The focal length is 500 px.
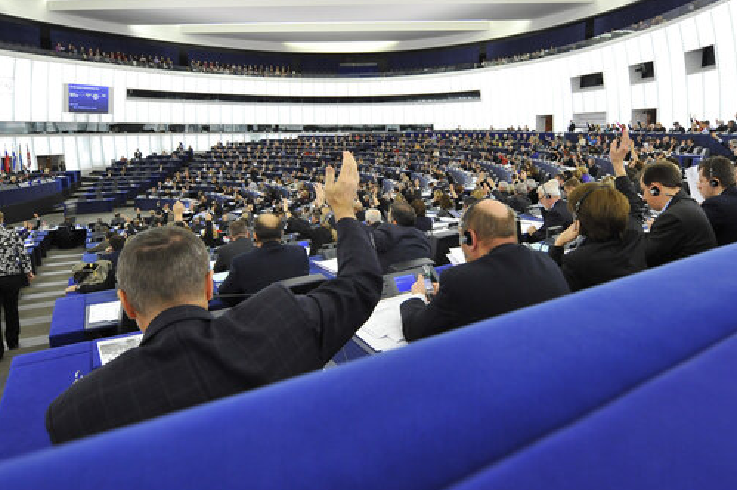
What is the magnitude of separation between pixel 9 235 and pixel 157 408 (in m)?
6.04

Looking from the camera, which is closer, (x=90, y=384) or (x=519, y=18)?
(x=90, y=384)

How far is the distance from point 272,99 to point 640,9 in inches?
976

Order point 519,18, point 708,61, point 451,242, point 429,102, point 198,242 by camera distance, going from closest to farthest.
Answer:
point 198,242, point 451,242, point 708,61, point 519,18, point 429,102

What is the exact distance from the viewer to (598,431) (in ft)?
1.85

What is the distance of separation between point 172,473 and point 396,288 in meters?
2.72

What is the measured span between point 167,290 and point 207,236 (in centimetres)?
750

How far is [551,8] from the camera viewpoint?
2574cm

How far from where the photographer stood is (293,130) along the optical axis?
124 feet

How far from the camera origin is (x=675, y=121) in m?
19.9

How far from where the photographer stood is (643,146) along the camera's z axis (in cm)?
1229

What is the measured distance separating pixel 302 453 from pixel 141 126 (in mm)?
34317

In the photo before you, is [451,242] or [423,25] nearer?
[451,242]

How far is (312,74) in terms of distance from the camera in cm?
3912

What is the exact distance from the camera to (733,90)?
16280 millimetres

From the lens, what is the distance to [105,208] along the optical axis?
2193 cm

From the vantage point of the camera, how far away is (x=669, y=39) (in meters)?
18.9

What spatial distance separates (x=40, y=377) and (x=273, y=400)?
209cm

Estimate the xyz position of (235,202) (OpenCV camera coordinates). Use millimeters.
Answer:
(-3909, -1315, 14974)

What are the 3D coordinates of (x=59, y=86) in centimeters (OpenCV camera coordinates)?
(-1623, -848, 2634)

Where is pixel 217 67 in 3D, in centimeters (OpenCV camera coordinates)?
(-1068, -1280, 3501)

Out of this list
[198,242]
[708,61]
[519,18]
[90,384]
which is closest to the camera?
[90,384]

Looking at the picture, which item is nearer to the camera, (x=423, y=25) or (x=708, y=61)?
(x=708, y=61)
